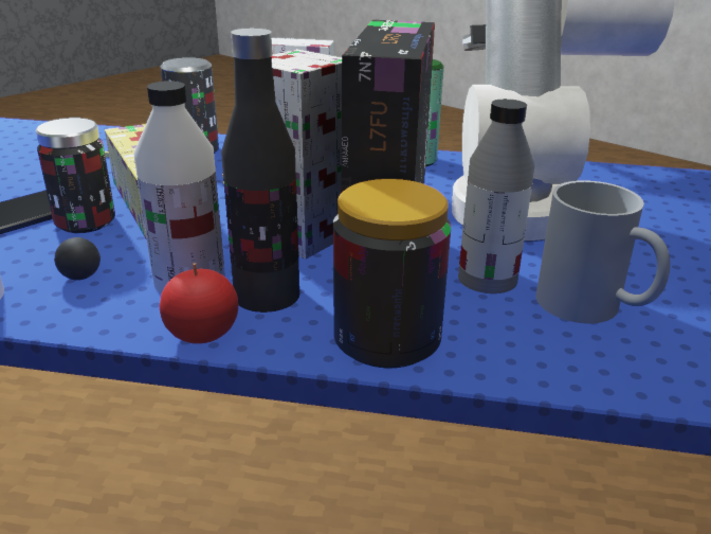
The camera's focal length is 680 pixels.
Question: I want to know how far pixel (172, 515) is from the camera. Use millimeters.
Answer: Estimated at 1335 millimetres.

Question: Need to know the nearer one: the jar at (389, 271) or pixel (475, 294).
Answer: Closer: the jar at (389, 271)

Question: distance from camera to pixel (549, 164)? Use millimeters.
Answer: Roughly 698 millimetres from the viewpoint.

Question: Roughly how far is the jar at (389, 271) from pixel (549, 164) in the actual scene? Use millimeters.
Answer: Just about 298 millimetres.

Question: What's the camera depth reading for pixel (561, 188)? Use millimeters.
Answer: I'd say 592 millimetres.

